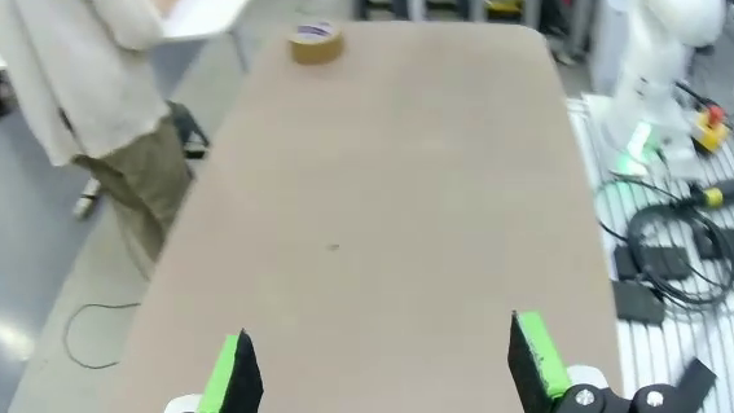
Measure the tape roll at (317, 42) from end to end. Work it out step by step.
Physical size ≈ 10.2 cm
Edges: (290, 43), (343, 43)
Apparent size = 343 − 290 = 53 px
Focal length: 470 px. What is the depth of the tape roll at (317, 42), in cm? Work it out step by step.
Distance from the camera = focal length × physical size ÷ apparent size = 470 × 10.2 ÷ 53 = 90.5 cm
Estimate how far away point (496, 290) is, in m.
0.527
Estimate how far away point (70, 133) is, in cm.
97.1
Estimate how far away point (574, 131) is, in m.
0.687
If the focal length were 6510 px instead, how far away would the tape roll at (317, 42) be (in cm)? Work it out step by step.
Distance from the camera = focal length × physical size ÷ apparent size = 6510 × 10.2 ÷ 53 = 1252.9 cm
